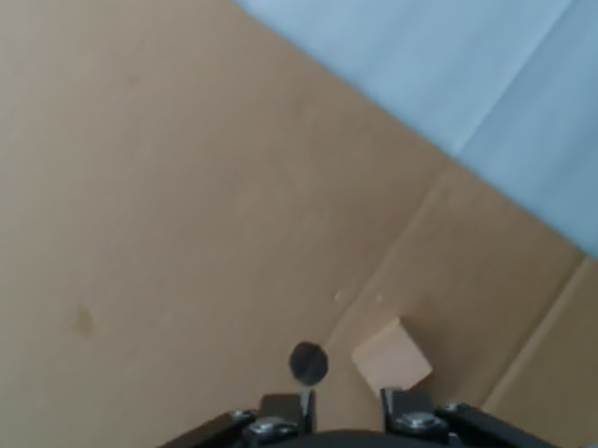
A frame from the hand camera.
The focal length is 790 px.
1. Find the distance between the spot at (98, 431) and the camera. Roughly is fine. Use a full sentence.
Relative to the camera, the spot at (98, 431) sits at a depth of 438 mm.
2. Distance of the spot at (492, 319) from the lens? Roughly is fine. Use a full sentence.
The range from the camera to the spot at (492, 319) is 411 mm.
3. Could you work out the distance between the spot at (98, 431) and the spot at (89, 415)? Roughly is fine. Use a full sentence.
Between the spot at (98, 431) and the spot at (89, 415), the distance is 10 mm.
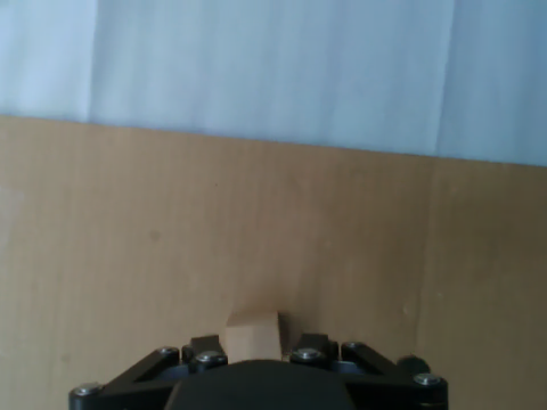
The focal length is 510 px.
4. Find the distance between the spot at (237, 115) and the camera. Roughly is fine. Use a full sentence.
Relative to the camera, the spot at (237, 115) sits at a depth of 320 mm.
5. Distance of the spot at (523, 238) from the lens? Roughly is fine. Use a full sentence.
The range from the camera to the spot at (523, 238) is 314 mm.
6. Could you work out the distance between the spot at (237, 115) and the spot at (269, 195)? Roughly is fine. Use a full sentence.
Between the spot at (237, 115) and the spot at (269, 195), the distance is 54 mm.
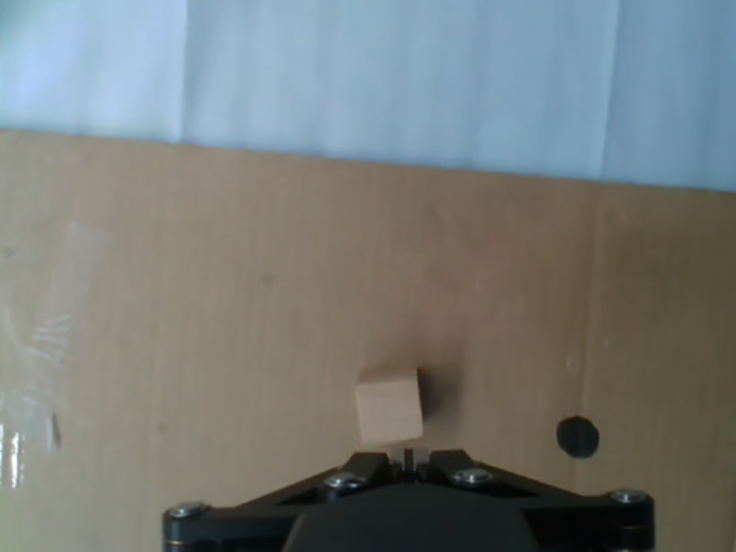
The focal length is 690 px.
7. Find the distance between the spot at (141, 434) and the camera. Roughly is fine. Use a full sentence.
Relative to the camera, the spot at (141, 434) sits at a depth of 370 mm.
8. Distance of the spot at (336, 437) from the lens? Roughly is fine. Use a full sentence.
The range from the camera to the spot at (336, 437) is 363 mm.
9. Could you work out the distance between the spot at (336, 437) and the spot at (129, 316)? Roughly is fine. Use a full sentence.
Between the spot at (336, 437) and the spot at (129, 316), the distance is 123 mm.
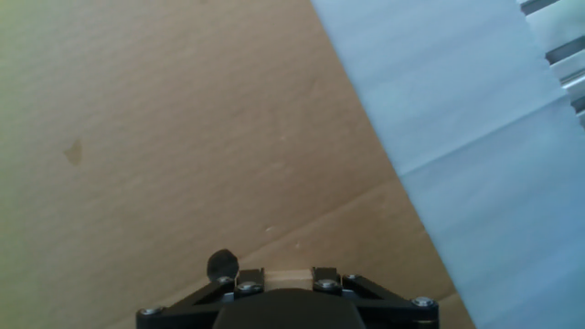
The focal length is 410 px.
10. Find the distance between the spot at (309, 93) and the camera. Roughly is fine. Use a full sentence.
Relative to the camera, the spot at (309, 93) sits at a depth of 281 mm.
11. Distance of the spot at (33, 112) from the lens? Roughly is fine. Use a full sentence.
The range from the camera to the spot at (33, 112) is 272 mm.
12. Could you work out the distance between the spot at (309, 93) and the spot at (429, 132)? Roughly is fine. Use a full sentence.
Between the spot at (309, 93) and the spot at (429, 132), the distance is 88 mm.
